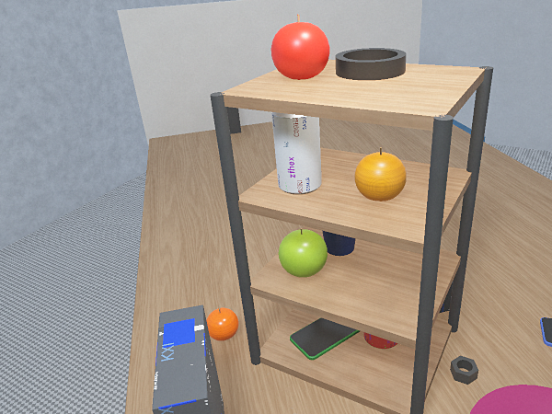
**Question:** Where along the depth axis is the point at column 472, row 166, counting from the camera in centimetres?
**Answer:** 69.0 cm

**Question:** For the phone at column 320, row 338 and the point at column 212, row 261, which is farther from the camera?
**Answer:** the point at column 212, row 261

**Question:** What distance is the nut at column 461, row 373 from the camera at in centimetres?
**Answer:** 74.3 cm

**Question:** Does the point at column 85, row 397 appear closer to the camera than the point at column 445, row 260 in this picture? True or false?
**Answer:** false

